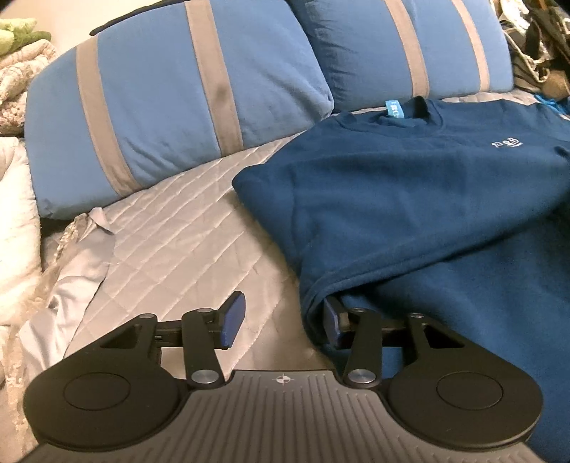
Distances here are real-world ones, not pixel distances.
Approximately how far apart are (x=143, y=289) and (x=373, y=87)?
472 mm

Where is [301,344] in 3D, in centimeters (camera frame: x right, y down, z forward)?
(1.3, 6.5, 15.4)

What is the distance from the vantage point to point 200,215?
31.0 cm

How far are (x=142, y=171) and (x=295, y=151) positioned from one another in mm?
245

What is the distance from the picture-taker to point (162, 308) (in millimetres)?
208

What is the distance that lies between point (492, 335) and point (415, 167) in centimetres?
16.8

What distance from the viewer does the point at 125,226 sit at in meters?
0.345

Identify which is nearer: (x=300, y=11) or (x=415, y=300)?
(x=415, y=300)

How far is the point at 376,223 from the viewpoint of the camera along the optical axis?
192 millimetres

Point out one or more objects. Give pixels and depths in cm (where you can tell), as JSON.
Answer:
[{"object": "quilted grey bedspread", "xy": [171, 242], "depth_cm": 28.2}, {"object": "light blue tag", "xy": [393, 108], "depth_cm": 36.2}, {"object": "small white chest logo", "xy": [507, 144]}, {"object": "navy blue sweatshirt", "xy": [409, 199], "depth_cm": 20.6}]

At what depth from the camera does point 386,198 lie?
0.213 meters

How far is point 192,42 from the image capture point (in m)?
0.319

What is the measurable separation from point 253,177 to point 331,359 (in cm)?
21.6

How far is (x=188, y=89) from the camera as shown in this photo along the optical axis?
343 millimetres

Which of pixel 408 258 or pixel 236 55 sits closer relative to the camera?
pixel 408 258

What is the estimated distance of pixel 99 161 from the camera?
338mm

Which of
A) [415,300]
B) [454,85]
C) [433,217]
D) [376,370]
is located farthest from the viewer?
[454,85]

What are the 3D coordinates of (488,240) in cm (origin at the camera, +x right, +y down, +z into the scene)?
(15.3, 0.2, 15.3)
